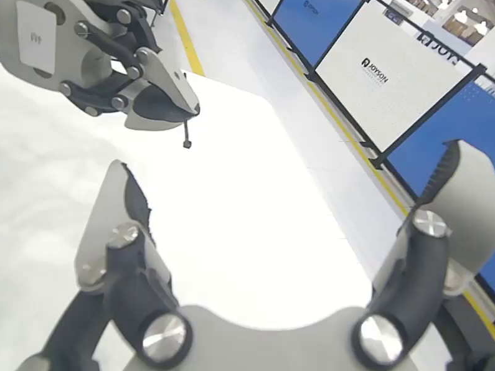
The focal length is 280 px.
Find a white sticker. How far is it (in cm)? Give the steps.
Position in the image: (35, 21)
Endpoints: (36, 5), (36, 68)
Size in pixels = 68 - 5 = 63 px
True size ≈ 4.3 cm
Depth = focal length × true size / size in pixels = 280 × 4.3 / 63 = 19.1 cm
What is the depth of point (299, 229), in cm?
47.4
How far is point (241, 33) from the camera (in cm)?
299.0
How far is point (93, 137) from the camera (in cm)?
36.4
